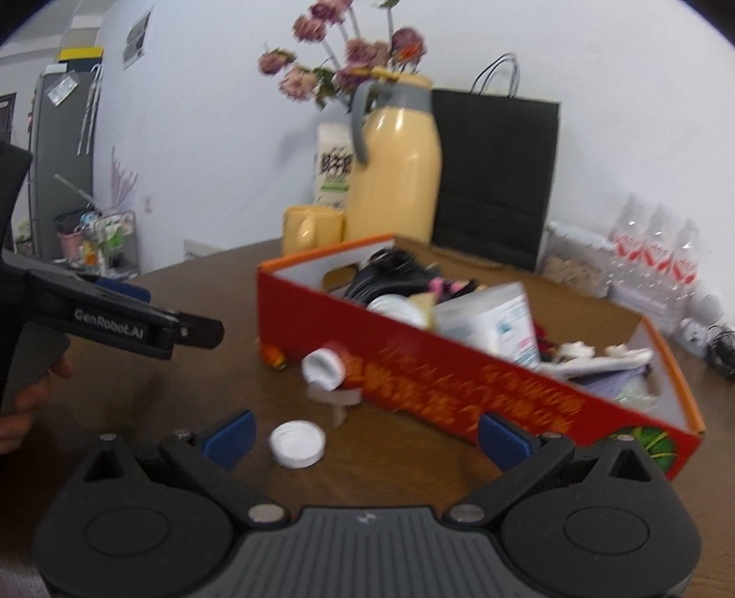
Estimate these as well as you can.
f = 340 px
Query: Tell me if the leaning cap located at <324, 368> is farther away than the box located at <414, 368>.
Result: Yes
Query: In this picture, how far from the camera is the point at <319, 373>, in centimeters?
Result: 23.8 centimeters
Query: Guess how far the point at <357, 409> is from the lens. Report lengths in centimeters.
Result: 22.8 centimeters
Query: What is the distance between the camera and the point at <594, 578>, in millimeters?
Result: 33 millimeters
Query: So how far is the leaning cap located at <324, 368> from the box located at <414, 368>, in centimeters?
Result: 6.7 centimeters
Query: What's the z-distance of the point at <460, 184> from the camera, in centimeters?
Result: 53.5 centimeters
